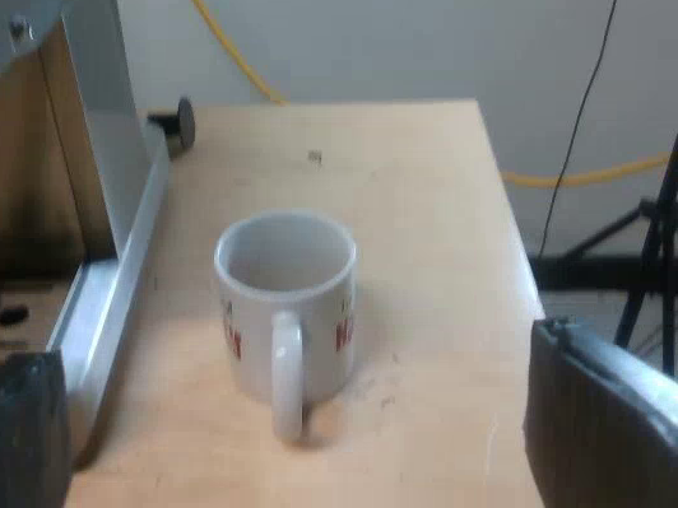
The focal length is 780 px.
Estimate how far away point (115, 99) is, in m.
0.526
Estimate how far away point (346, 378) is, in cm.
48.0
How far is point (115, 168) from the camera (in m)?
0.516
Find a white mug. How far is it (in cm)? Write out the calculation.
Position in the image: (286, 304)
Edges: (225, 331), (354, 319)
Size in the image = √((354 - 225)² + (331 - 319)²) = 130 px
Actual size ≈ 7.5 cm
Depth = focal length · actual size / size in the image = 780 · 7.5 / 130 = 45.0 cm
